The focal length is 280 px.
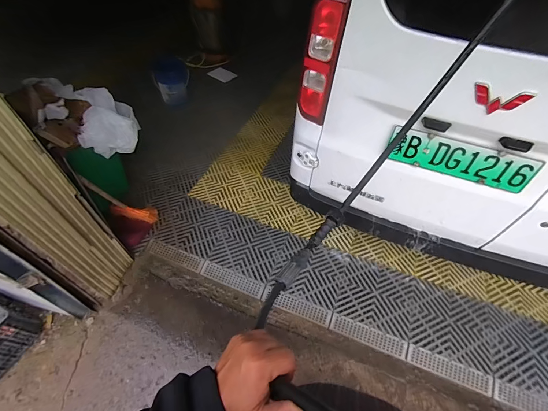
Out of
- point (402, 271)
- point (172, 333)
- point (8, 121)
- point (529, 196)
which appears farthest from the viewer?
point (402, 271)

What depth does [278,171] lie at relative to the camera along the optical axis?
6.709 feet

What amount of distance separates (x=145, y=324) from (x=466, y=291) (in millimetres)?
1720

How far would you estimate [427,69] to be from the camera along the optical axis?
799mm

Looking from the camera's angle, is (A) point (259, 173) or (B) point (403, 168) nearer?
(B) point (403, 168)

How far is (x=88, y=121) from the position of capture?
1405 millimetres

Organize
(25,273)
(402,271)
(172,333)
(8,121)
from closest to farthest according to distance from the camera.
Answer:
1. (8,121)
2. (25,273)
3. (172,333)
4. (402,271)

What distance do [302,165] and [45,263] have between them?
3.756 feet

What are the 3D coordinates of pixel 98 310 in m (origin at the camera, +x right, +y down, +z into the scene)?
(-1.021, 0.610, 1.611)

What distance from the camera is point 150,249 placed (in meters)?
1.744

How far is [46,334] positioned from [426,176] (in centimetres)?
218.9

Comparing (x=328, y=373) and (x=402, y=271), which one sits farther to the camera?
(x=402, y=271)

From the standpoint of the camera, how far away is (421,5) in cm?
80.8

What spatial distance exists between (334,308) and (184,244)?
38.05 inches

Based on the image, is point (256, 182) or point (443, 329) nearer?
point (443, 329)

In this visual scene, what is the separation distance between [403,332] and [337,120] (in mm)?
1080

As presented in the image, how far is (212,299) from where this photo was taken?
151.5cm

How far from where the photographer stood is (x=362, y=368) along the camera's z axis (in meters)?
1.295

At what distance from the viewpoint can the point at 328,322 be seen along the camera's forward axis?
4.661 feet

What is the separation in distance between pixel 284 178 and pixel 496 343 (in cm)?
147.5

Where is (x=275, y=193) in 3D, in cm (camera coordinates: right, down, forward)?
(0.9, -8.4, 195.9)

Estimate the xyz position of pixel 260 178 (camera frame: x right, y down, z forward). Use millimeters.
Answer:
(-95, -197, 2030)

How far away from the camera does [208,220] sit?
184.2 cm
